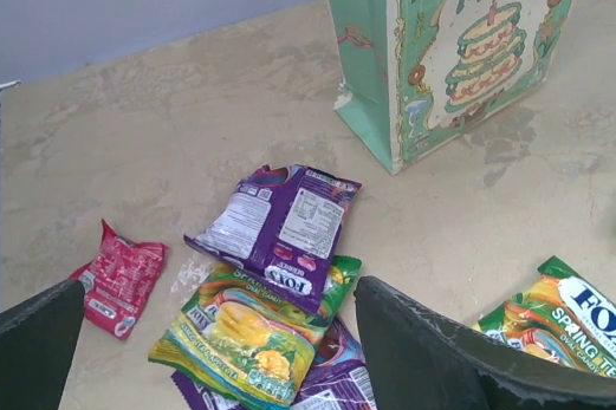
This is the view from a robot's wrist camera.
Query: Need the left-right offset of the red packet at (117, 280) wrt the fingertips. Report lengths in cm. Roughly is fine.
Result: Left: 12 cm
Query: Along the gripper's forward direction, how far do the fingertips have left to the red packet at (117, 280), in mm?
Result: 183 mm
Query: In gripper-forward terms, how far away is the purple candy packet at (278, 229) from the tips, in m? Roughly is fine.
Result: 0.20 m
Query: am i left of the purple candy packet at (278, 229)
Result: Yes
